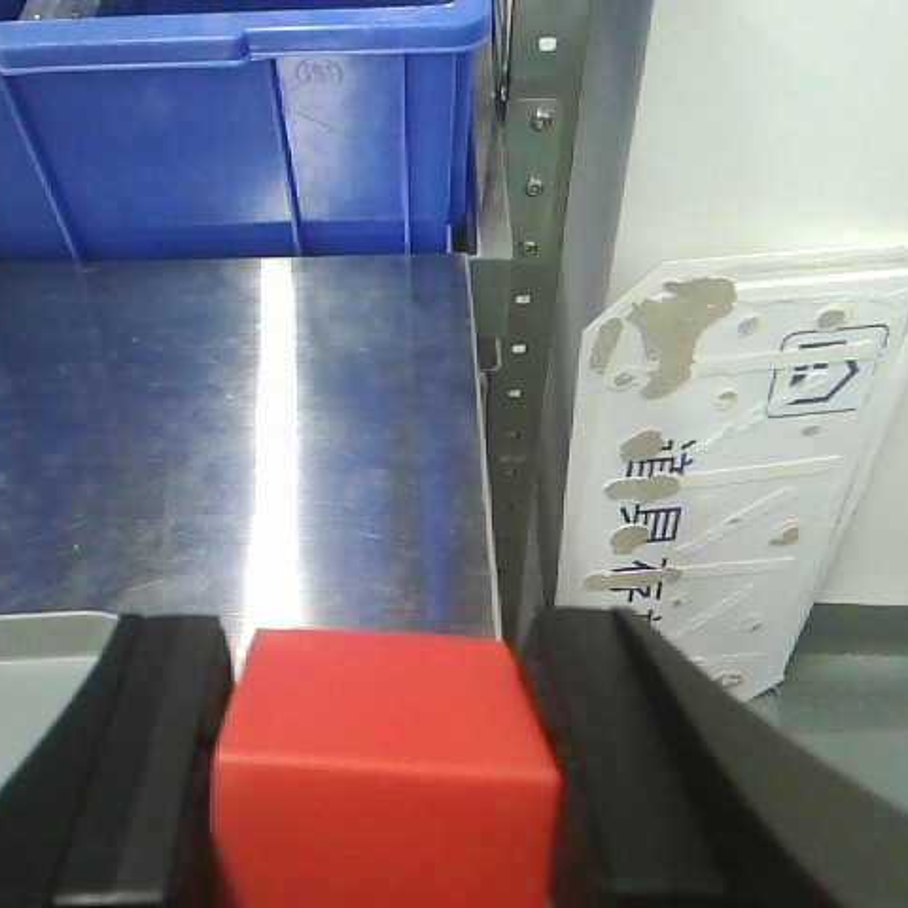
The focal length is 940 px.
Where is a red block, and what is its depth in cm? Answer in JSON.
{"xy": [379, 767], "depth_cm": 8.6}
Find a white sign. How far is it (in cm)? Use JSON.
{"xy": [753, 456], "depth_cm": 94.3}
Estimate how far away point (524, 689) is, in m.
0.103
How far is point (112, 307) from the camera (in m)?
0.534
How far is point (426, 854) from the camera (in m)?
0.088
